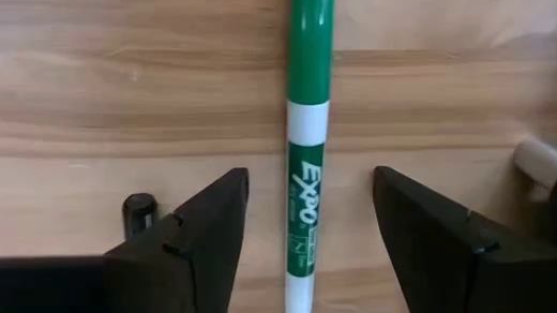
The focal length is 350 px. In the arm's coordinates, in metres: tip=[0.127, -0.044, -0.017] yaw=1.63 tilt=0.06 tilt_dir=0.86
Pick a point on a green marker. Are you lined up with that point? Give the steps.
Green marker: pixel (309, 49)
Going straight down, the gripper lands at: (314, 180)
Offset right in the image ~ -0.004 m
Offset up in the image ~ 0.043 m
Image right, in the arm's axes = (cos(yaw), sin(yaw)) = (cos(1.63), sin(1.63)) = (-0.059, 0.998)
Image up, in the arm's axes = (-sin(yaw), cos(yaw)) = (-0.998, -0.059)
Move = offset right * image right + offset up * image up = -0.004 * (-0.059, 0.998) + 0.043 * (-0.998, -0.059) = (-0.043, -0.007) m
Target = tip + move = (0.127, -0.044) + (-0.043, -0.007) = (0.084, -0.051) m
Length of the move = sqrt((-0.043)**2 + (-0.007)**2) = 0.044 m
Lined up (within 0.02 m)? 0.044 >= 0.02, so no
